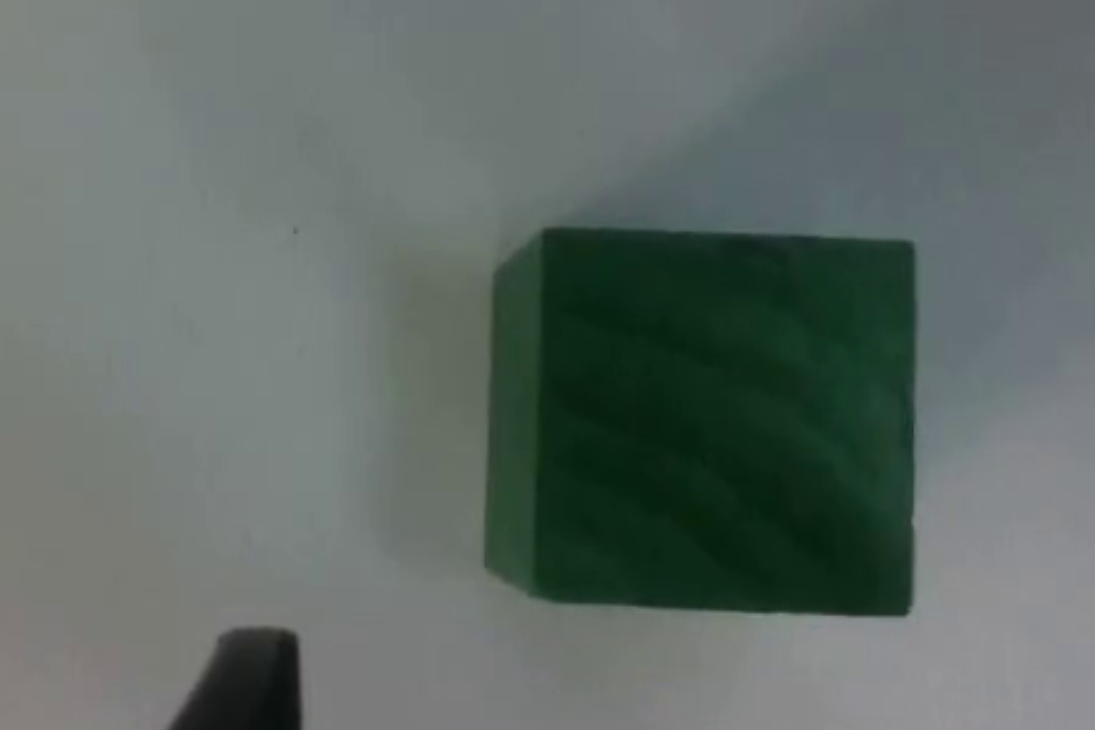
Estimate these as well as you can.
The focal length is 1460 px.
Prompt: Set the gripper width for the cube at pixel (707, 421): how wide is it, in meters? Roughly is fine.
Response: 0.06m

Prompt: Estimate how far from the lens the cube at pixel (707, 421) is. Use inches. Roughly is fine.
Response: 8in

